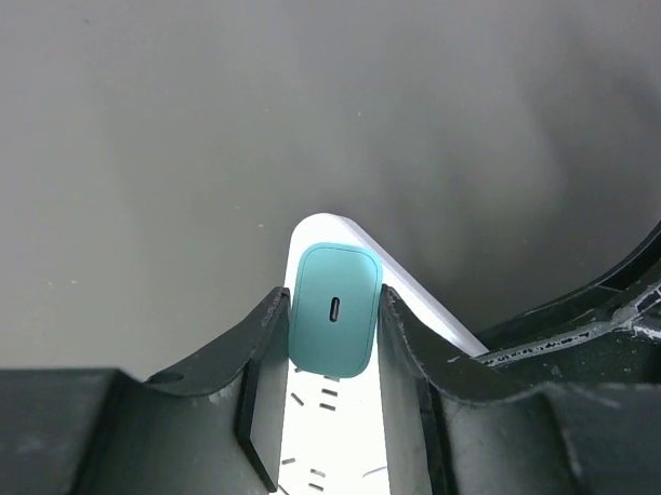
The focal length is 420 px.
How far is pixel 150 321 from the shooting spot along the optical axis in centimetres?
22.6

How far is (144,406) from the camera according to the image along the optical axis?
0.134ft

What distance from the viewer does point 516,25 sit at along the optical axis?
0.20 m

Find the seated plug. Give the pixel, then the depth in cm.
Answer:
[333, 321], 13.3 cm

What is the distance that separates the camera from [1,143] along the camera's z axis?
0.24 meters

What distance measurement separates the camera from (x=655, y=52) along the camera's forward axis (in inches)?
7.61

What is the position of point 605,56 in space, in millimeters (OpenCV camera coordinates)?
(130, -90, 196)

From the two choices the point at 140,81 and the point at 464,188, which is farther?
the point at 140,81

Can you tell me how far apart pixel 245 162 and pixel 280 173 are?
0.02 metres

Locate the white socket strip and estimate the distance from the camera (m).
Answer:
(353,451), 0.175 m

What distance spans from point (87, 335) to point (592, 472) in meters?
0.26

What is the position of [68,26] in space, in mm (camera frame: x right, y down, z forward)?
(-145, -123, 231)

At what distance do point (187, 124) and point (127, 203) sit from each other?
5.4 cm

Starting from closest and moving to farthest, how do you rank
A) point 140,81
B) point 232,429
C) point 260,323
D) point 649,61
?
point 232,429 < point 260,323 < point 649,61 < point 140,81

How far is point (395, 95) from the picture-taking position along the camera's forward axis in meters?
0.21

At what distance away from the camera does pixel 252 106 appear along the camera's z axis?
0.715 feet

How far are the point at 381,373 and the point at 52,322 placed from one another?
202 mm

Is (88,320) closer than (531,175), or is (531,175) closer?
(531,175)

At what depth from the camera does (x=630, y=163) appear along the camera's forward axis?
195 millimetres
